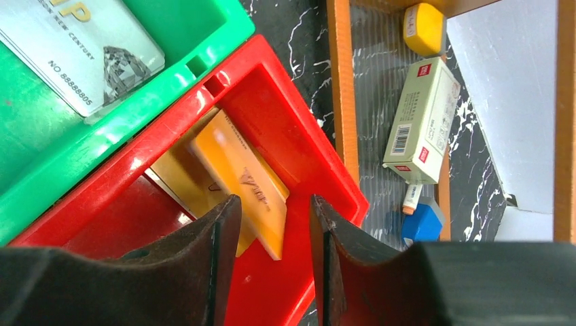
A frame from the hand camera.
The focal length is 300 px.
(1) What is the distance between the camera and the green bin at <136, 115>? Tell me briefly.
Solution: 103 mm.
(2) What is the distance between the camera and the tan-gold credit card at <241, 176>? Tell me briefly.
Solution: 179 mm.
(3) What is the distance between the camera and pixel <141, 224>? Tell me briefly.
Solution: 174 mm.
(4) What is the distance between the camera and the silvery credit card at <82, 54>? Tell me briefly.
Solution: 149 mm.
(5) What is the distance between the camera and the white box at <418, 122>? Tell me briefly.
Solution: 266 mm.
